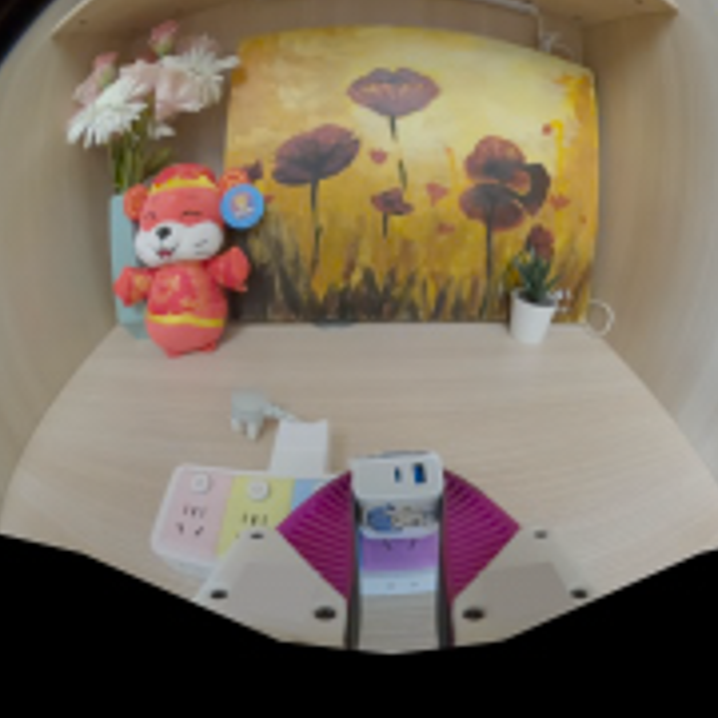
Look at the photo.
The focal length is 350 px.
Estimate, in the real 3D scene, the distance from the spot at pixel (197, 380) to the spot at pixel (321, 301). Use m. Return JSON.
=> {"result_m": 0.180}
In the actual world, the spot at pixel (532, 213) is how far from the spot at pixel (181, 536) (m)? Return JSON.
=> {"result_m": 0.488}
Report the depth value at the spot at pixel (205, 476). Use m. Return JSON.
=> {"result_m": 0.212}
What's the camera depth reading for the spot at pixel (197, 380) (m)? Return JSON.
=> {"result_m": 0.358}
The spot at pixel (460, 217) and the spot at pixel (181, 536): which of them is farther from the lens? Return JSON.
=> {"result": "spot at pixel (460, 217)"}
